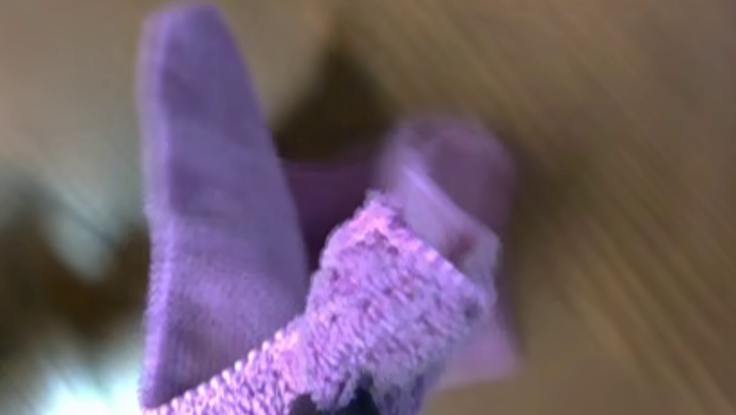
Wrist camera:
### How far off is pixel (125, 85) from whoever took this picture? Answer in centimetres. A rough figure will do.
Maybe 36 centimetres.

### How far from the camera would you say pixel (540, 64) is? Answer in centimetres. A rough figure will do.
Approximately 37 centimetres.

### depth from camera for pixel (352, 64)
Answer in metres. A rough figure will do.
Estimated at 0.36 metres.

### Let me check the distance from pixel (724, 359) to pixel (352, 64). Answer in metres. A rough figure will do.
My estimate is 0.28 metres.

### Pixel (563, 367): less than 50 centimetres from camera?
Yes

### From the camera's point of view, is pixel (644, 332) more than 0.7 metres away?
No

